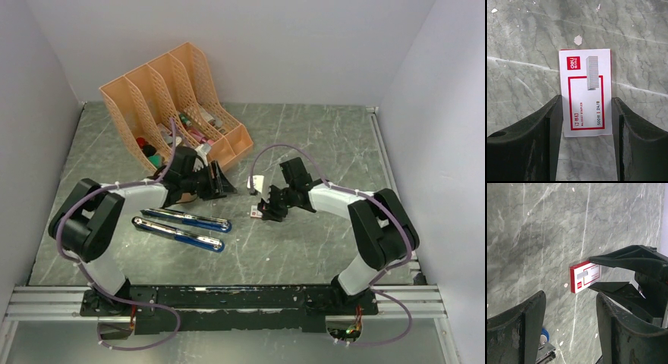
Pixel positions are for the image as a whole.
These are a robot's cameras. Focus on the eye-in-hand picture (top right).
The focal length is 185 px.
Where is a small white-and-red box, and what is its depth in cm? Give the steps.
Pixel: (585, 91)
Edge pixels: (584, 49), (586, 136)
Size in pixels = sqrt((586 - 584)**2 + (136 - 49)**2) = 87 px
Physical size ~ 6.8 cm
Depth = focal length * physical size / size in pixels = 185 * 6.8 / 87 = 14.5 cm
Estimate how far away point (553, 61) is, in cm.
14.9
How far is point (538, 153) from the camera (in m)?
0.085
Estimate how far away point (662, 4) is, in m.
0.148
